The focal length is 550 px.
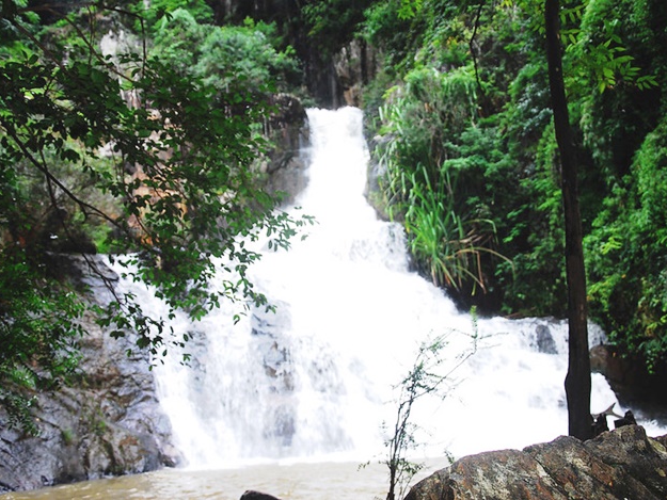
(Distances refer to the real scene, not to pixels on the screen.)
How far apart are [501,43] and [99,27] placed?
37.3 ft

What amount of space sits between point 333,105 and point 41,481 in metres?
15.5

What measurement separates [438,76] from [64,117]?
10490 mm

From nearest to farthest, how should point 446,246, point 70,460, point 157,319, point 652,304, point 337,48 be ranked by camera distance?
point 70,460, point 652,304, point 157,319, point 446,246, point 337,48

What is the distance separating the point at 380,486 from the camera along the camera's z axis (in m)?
4.56

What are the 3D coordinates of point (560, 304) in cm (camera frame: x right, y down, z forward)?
(375, 90, 922)

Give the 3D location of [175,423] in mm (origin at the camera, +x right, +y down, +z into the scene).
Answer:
(-1931, 2126, 6746)

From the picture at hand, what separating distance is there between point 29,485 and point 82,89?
14.3ft

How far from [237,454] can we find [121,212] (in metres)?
5.49

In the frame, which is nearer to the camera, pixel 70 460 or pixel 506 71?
pixel 70 460

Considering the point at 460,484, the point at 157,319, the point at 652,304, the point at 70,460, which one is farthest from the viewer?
the point at 157,319

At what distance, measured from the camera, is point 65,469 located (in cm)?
544

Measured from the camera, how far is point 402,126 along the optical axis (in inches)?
448

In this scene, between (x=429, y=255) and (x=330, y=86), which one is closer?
(x=429, y=255)

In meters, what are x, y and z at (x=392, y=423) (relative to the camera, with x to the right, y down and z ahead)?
(0.66, 1.96, 6.27)

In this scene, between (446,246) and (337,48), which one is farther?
(337,48)

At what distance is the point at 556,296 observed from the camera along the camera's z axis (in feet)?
30.4

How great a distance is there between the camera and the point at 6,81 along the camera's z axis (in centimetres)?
217

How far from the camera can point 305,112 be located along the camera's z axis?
625 inches

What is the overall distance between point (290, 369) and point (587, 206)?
5.21m

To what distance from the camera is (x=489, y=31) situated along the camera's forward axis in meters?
11.9

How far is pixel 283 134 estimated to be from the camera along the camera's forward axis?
15.1 m

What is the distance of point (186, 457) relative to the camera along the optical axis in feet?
20.7
